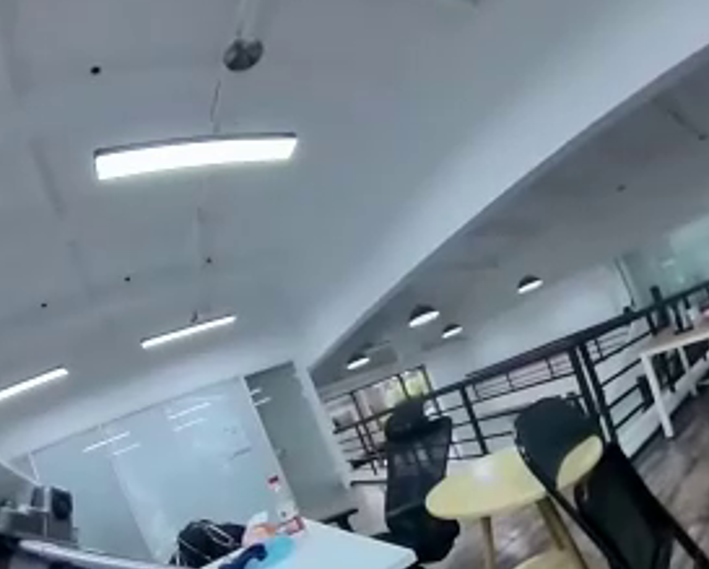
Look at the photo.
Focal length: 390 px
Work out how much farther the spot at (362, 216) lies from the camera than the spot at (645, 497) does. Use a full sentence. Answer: Taking the spot at (645, 497) as the reference, the spot at (362, 216) is farther away by 3.55 m.
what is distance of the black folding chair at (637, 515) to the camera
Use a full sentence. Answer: From where the picture was taken, the black folding chair at (637, 515) is about 0.85 m away.
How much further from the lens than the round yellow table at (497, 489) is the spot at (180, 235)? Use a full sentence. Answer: The distance from the camera to the spot at (180, 235) minus the distance to the round yellow table at (497, 489) comes out to 3.47 m.
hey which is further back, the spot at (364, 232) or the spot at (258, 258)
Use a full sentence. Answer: Ranking the spot at (364, 232) and the spot at (258, 258) by depth, the farther comes out as the spot at (258, 258).
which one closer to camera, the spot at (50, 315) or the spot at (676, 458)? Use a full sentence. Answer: Comparing the spot at (50, 315) and the spot at (676, 458), the smaller distance from the camera belongs to the spot at (676, 458).
